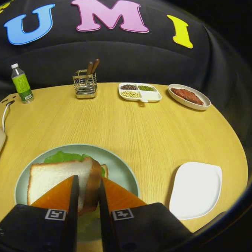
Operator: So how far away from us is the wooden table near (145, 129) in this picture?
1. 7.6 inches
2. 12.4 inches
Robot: 2.
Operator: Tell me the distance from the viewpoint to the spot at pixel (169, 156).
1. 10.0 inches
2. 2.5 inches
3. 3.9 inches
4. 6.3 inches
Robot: 1.
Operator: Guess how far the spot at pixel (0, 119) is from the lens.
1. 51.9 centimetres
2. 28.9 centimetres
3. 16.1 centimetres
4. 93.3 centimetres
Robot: 2.
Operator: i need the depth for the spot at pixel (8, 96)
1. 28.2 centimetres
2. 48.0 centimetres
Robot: 2.
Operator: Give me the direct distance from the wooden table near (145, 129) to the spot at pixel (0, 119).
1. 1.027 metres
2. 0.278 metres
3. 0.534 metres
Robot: 3.
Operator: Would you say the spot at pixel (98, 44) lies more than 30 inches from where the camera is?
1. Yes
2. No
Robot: 2.
